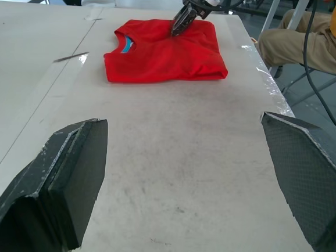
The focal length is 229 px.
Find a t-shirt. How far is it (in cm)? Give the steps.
Position in the image: (166, 51)
Edge pixels: (109, 52), (218, 49)
Apparent size = √((218 - 109)² + (52 - 49)²) = 109 px
Real size ≈ 19.8 cm
Depth = focal length × real size / apparent size = 229 × 19.8 / 109 = 41.6 cm
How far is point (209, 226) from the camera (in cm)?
19.1
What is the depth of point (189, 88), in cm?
34.2
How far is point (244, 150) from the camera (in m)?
0.255
